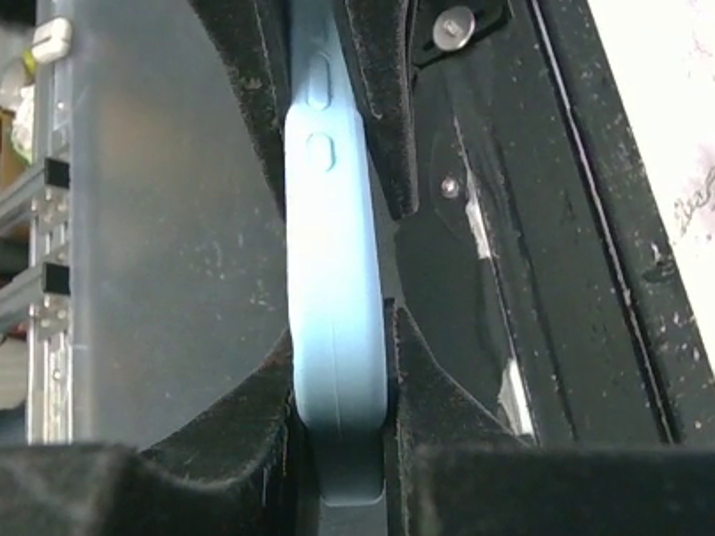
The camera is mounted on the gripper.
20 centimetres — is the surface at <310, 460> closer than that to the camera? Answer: yes
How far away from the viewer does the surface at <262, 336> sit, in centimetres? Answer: approximately 49.7 centimetres
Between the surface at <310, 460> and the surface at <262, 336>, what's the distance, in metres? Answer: approximately 0.402 metres
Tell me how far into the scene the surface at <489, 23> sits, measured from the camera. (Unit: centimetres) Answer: approximately 40.5 centimetres
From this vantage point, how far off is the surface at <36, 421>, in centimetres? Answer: approximately 69.0 centimetres
